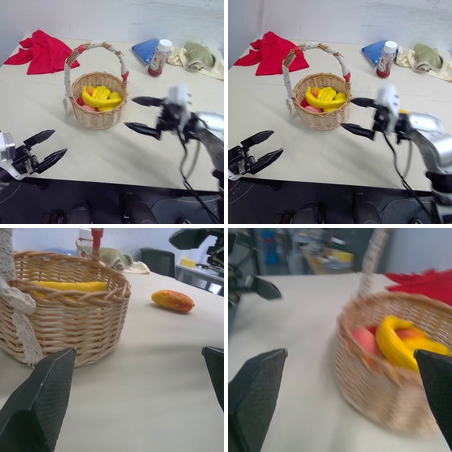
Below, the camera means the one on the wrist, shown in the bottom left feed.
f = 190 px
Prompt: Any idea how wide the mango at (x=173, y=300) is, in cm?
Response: 4.5 centimetres.

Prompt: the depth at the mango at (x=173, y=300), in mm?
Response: 458 millimetres.

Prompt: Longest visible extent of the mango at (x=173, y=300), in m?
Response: 0.110 metres.

